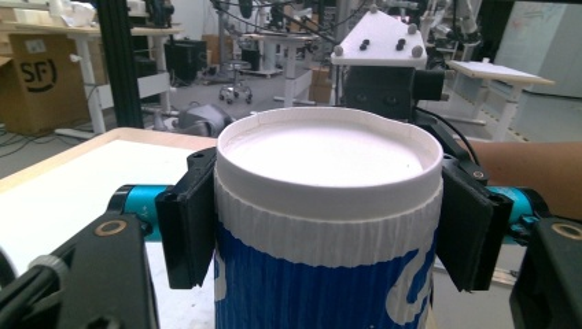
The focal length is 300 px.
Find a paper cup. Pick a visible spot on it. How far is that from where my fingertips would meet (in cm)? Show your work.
Where the fingertips would meet: pixel (316, 183), depth ≈ 11.4 cm
Paper cup: pixel (356, 280), depth ≈ 6.7 cm
Ahead = object depth − fingertip depth = 6.7 − 11.4 = -4.7 cm
Right of the fingertips ≈ 0.5 cm
Down from the fingertips ≈ 1.9 cm
Total distance = √(ahead² + right² + down²) = √((-4.7)² + 0.5² + 1.9²) = 5.1 cm
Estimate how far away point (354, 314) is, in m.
0.070
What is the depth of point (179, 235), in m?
0.073
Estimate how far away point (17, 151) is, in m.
1.857
